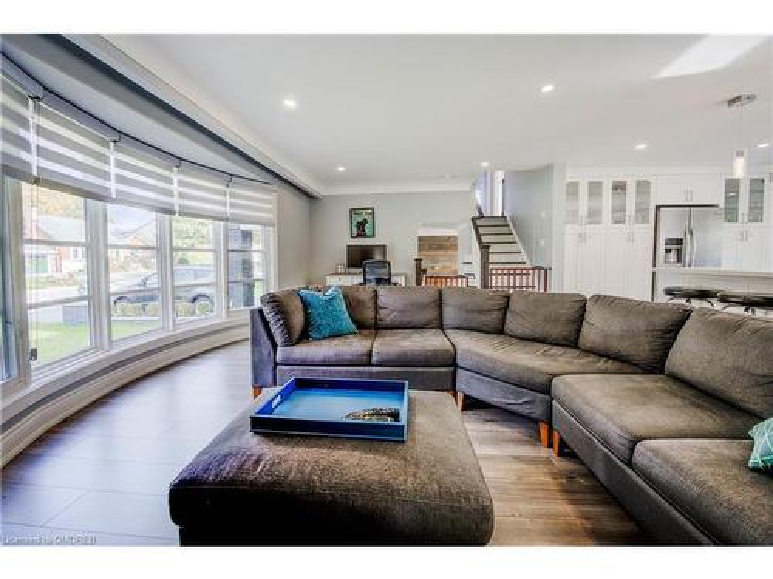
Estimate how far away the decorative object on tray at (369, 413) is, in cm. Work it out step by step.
Opposite edges: (345, 415), (400, 415)
Real size ≈ 22.5 cm
Apparent size = 400 − 345 = 55 px
Focal length ≈ 360 px
Distance = focal length × real size / apparent size = 360 × 22.5 / 55 = 147.3 cm
